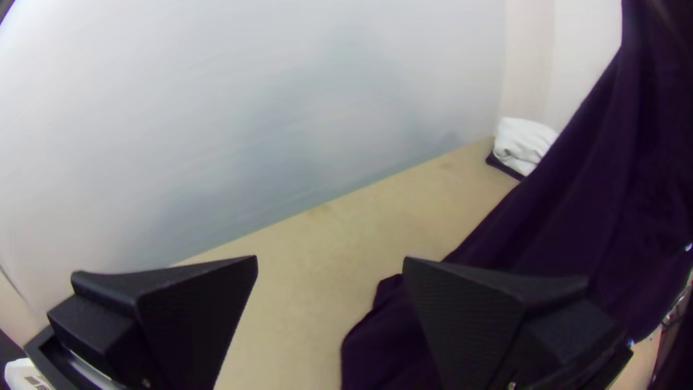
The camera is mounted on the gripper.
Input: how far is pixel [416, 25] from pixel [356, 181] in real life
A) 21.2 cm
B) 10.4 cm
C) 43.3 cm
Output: C
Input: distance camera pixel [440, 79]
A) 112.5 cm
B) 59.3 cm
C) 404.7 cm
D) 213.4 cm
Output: B
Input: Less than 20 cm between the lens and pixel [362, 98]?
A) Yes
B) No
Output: B
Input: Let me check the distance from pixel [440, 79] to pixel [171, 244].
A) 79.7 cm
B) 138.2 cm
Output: A
